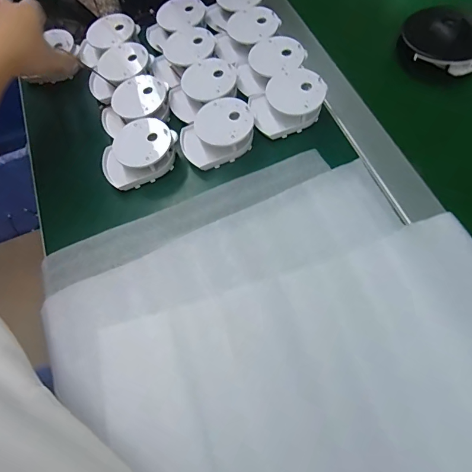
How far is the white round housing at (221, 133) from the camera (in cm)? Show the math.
Opposite edges: (180, 133), (253, 133)
Real span ≈ 8.1 cm
Apparent span = 253 - 180 = 73 px
Focal length ≈ 370 px
Depth = focal length × real span / apparent span = 370 × 8.1 / 73 = 41.1 cm
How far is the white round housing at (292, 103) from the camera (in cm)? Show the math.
Opposite edges: (260, 131), (319, 75)
Real span ≈ 9.1 cm
Apparent span = √((319 - 260)² + (131 - 75)²) = 81 px
Depth = focal length × real span / apparent span = 370 × 9.1 / 81 = 41.6 cm
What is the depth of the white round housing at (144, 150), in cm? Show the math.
Opposite edges: (102, 157), (175, 157)
Real span ≈ 8.1 cm
Apparent span = 175 - 102 = 73 px
Depth = focal length × real span / apparent span = 370 × 8.1 / 73 = 41.1 cm
